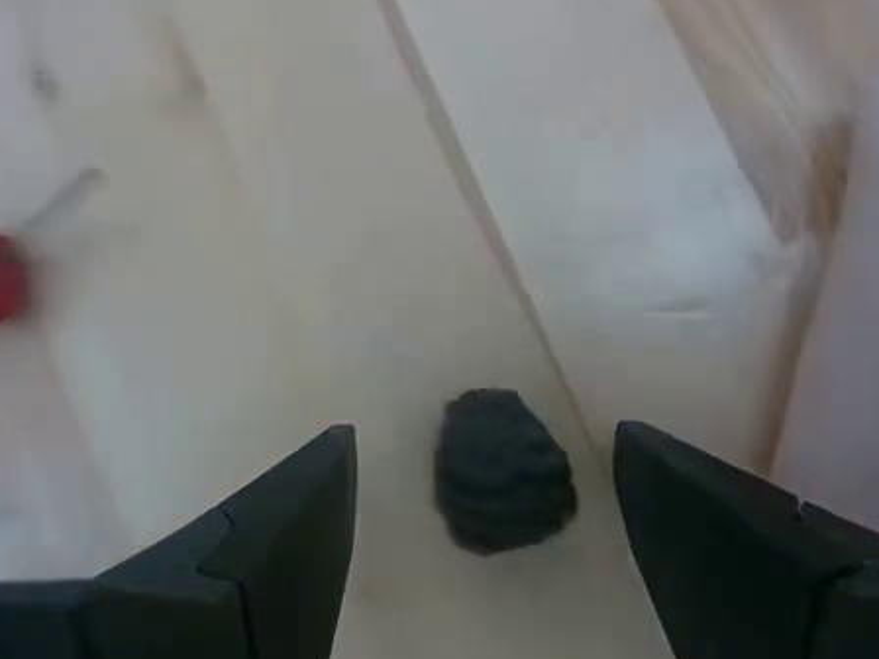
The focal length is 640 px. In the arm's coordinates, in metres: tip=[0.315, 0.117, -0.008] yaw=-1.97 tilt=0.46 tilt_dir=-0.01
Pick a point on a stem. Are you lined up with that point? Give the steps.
Stem: pixel (63, 199)
Where the gripper would land: (489, 441)
Error right in the image ≈ -0.090 m
Error up in the image ≈ 0.049 m
Image right, in the arm's axes = (cos(yaw), sin(yaw)) = (cos(-1.97), sin(-1.97)) = (-0.389, -0.921)
Image up, in the arm's axes = (-sin(yaw), cos(yaw)) = (0.921, -0.389)
Move = error right × image right + error up × image up = -0.090 × (-0.389, -0.921) + 0.049 × (0.921, -0.389) = (0.080, 0.064) m
Target = tip + move = (0.315, 0.117) + (0.080, 0.064) = (0.395, 0.181) m
Length of the move = √(0.080² + 0.064²) = 0.102 m
Lined up (within 0.02 m)? 0.102 ≥ 0.02, so no
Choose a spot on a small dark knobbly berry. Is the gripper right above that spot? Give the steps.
Small dark knobbly berry: pixel (503, 473)
Where the gripper would land: (489, 441)
Error right in the image ≈ 0.002 m
Error up in the image ≈ -0.006 m
Image right, in the arm's axes = (cos(yaw), sin(yaw)) = (cos(-1.97), sin(-1.97)) = (-0.389, -0.921)
Image up, in the arm's axes = (-sin(yaw), cos(yaw)) = (0.921, -0.389)
Move = error right × image right + error up × image up = 0.002 × (-0.389, -0.921) + (-0.006) × (0.921, -0.389) = (-0.006, 0.000) m
Target = tip + move = (0.315, 0.117) + (-0.006, 0.000) = (0.309, 0.117) m
Length of the move = √((-0.006)² + 0.000²) = 0.006 m
Lined up (within 0.02 m)? 0.006 < 0.02, so yes
